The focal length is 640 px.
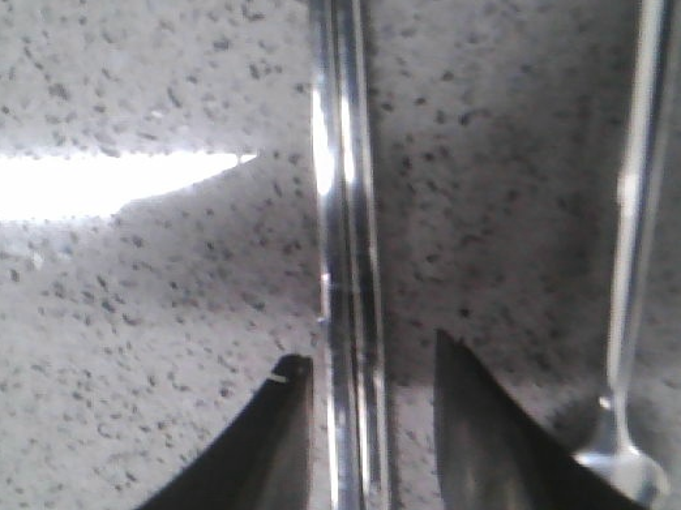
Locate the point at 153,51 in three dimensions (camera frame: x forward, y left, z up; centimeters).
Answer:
(11.9, 3.4, 3.8)

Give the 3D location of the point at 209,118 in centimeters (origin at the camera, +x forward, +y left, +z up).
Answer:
(12.3, 2.5, 2.6)

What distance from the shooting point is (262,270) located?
13.4 centimetres

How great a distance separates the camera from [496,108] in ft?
0.403

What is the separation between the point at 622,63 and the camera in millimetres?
120

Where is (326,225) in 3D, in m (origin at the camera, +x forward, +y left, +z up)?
(0.131, 0.003, 0.006)

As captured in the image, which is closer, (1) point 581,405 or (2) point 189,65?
(2) point 189,65

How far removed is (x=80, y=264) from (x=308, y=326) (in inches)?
1.89

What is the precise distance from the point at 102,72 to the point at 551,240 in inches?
3.70

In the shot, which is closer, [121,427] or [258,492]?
[258,492]

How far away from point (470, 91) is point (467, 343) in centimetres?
5.4

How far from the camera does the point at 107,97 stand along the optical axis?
12.2 cm

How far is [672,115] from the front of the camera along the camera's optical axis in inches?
4.86

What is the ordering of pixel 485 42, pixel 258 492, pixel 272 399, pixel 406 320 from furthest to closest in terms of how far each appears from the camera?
pixel 406 320, pixel 485 42, pixel 272 399, pixel 258 492

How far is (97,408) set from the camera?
0.145m

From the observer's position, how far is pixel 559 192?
0.129m

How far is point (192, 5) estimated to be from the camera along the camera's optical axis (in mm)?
116

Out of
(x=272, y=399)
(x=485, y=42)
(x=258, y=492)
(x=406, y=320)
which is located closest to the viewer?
(x=258, y=492)

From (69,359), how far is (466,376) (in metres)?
0.087

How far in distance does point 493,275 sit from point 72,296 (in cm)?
8.7

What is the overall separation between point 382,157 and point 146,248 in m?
0.051

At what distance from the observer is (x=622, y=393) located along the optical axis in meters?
0.145

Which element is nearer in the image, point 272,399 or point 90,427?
point 272,399
